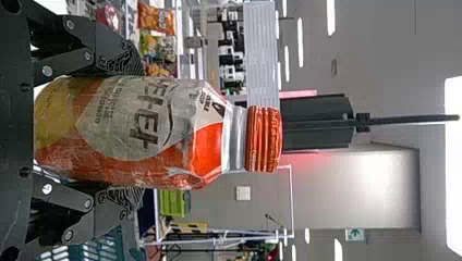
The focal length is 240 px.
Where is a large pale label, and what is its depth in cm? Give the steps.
Position in the image: (131, 116)
Edges: (80, 116), (221, 122)
Size in pixels = √((221 - 80)² + (122 - 116)²) = 141 px
Actual size ≈ 7.9 cm
Distance = focal length · actual size / size in pixels = 240 · 7.9 / 141 = 13.4 cm
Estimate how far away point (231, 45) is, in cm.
868.6
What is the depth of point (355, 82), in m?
3.212
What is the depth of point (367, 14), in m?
2.863
